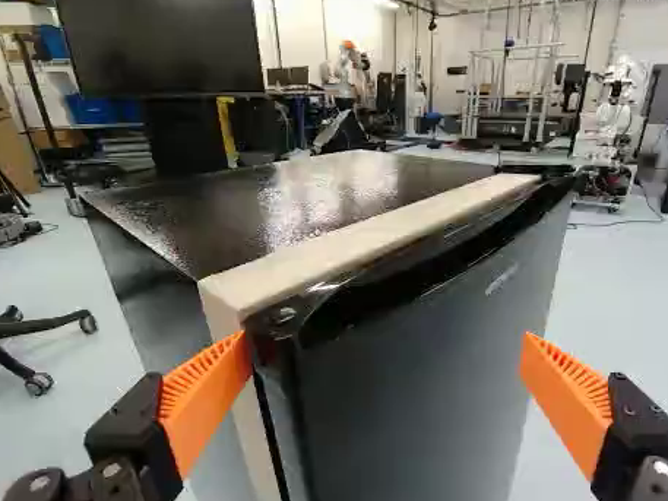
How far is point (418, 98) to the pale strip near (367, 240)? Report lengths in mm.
roughly 9405 mm
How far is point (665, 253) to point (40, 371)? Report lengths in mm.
roughly 3229 mm
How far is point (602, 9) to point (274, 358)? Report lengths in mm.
roughly 9618 mm
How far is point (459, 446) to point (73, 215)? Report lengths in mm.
roughly 3888 mm
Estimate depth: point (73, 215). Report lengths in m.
roughly 3.393 m
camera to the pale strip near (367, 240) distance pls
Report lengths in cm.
roughly 25.5 cm
